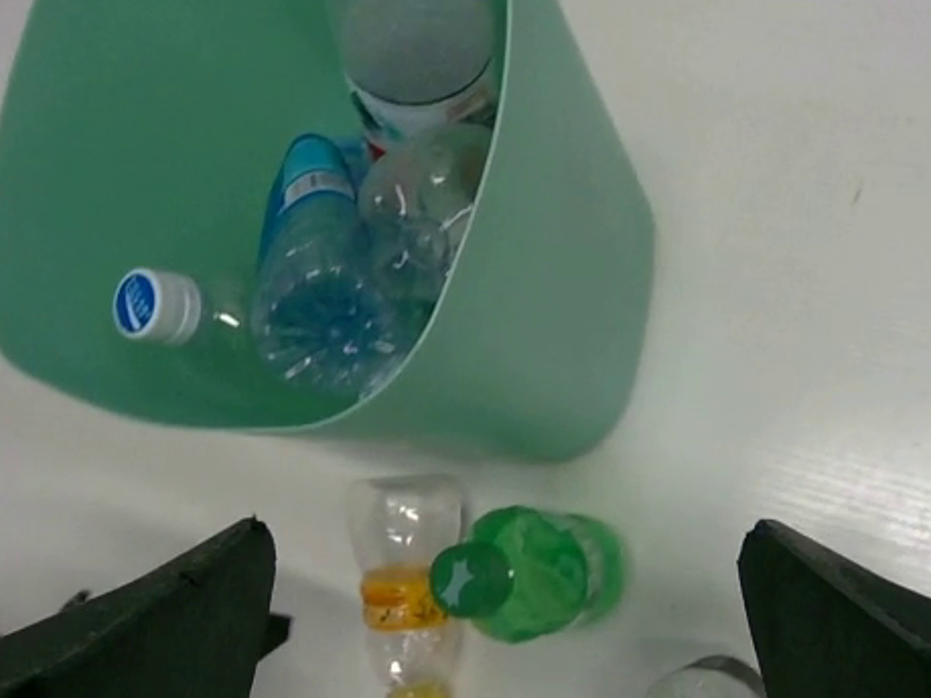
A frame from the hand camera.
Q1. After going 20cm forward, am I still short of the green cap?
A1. no

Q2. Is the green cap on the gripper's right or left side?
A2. left

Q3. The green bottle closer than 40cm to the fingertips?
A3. yes

